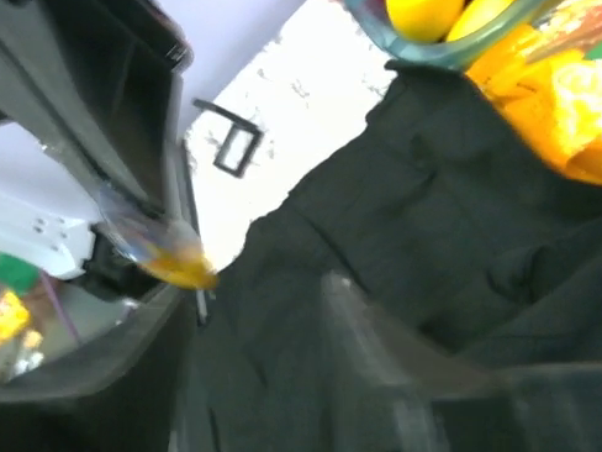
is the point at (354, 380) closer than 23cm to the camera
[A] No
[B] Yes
[B]
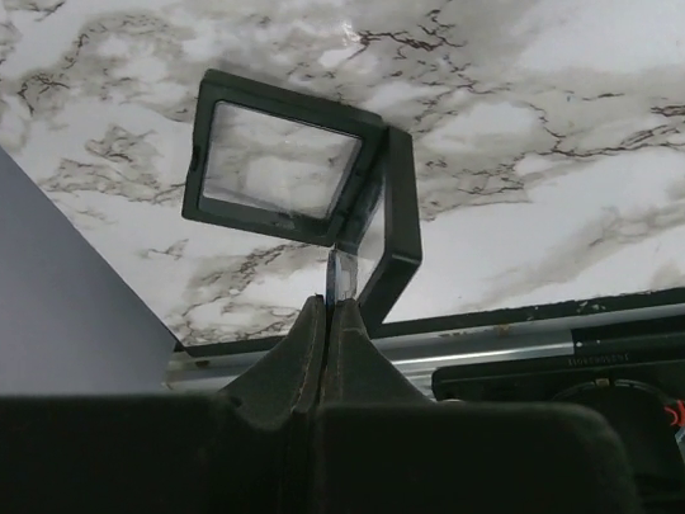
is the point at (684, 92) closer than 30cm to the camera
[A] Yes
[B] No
[A]
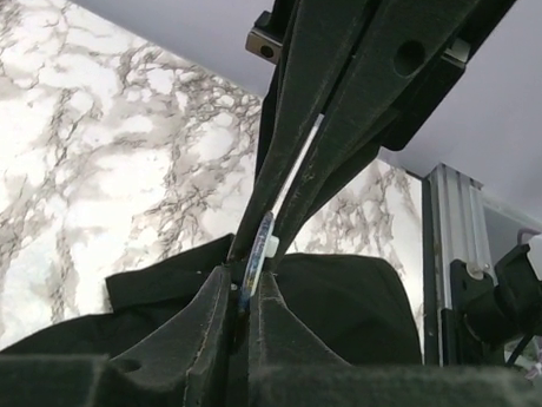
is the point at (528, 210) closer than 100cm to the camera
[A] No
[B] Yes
[B]
